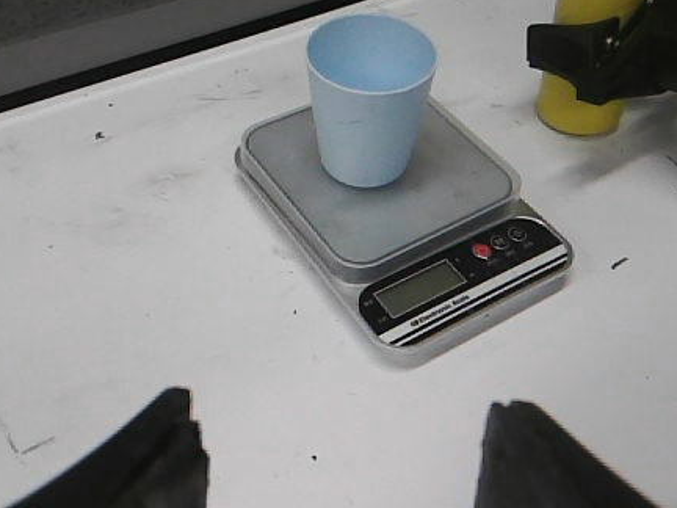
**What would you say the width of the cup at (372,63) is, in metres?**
About 0.063 m

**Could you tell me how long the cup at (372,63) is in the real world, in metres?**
About 0.101 m

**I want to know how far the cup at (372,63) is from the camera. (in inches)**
About 18.4 in

